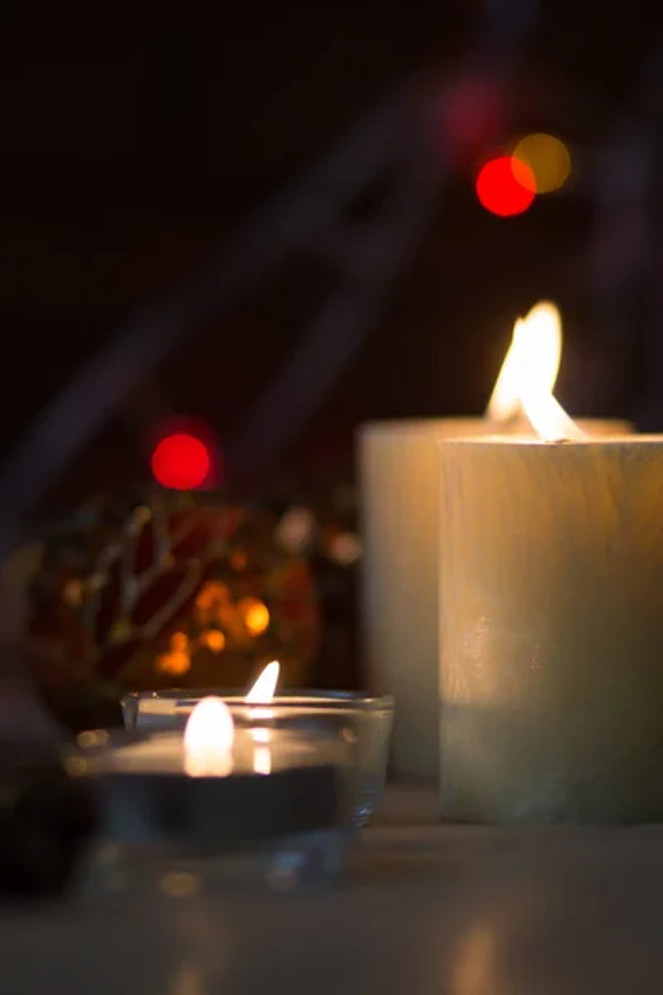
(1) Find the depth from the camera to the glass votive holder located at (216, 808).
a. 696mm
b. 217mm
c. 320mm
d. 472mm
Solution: d
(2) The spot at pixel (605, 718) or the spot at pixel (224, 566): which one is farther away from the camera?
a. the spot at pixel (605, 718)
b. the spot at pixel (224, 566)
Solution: b
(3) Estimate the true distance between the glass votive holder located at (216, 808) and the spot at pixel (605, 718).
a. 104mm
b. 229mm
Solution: a
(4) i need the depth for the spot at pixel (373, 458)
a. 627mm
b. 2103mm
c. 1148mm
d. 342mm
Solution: a
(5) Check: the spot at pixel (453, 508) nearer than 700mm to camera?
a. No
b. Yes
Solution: b
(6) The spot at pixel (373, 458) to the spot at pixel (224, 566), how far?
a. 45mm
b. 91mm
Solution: a
